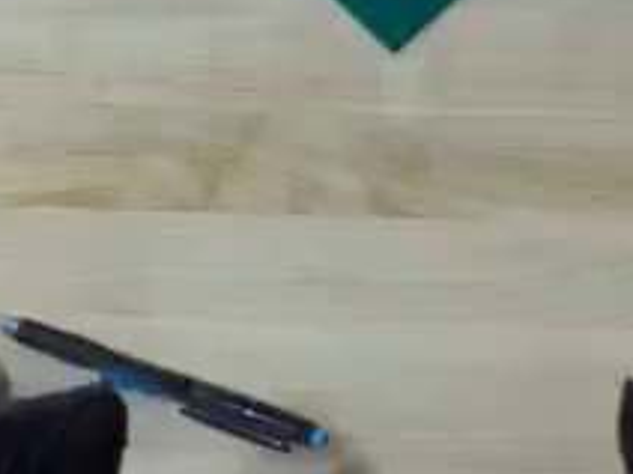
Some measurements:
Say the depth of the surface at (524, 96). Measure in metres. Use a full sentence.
The surface at (524, 96) lies at roughly 0.471 m from the camera.
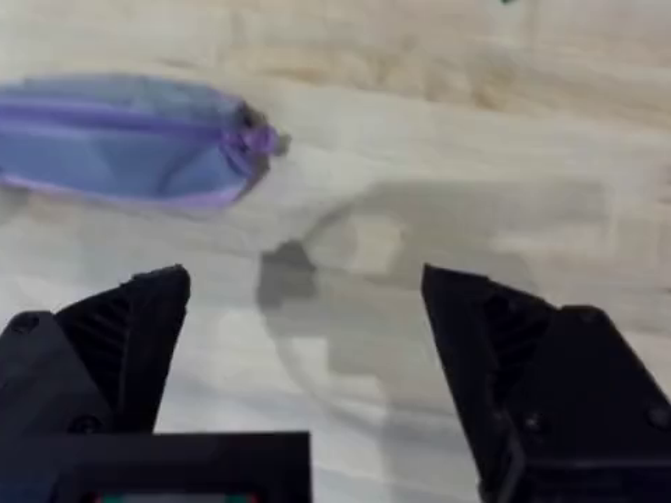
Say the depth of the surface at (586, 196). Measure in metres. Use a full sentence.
The surface at (586, 196) lies at roughly 0.367 m from the camera.
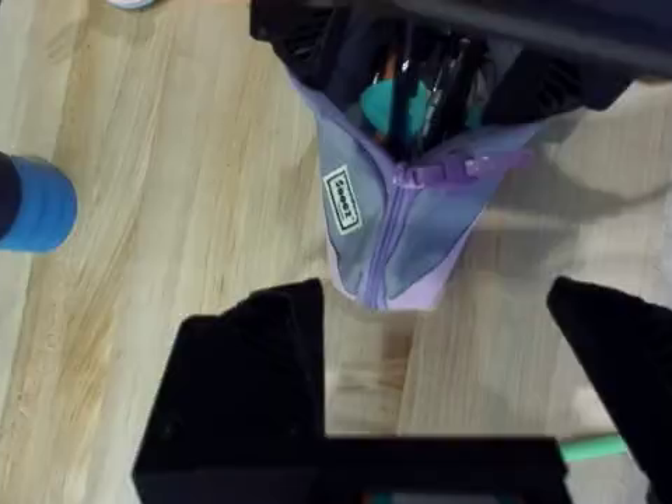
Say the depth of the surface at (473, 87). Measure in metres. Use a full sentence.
The surface at (473, 87) lies at roughly 0.335 m from the camera.
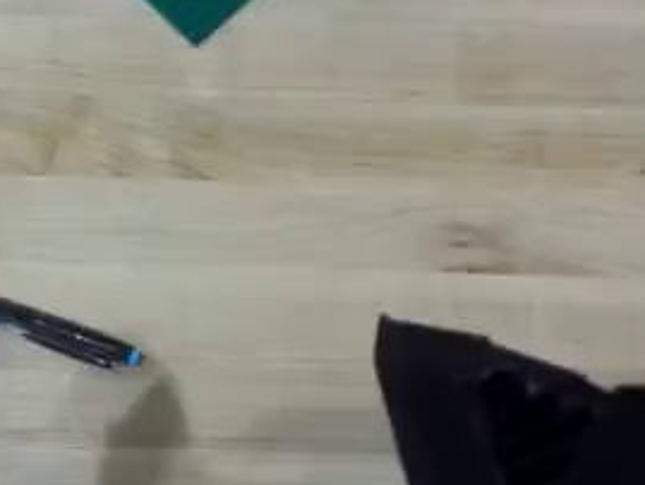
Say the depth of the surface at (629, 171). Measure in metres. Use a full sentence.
The surface at (629, 171) lies at roughly 0.487 m from the camera.
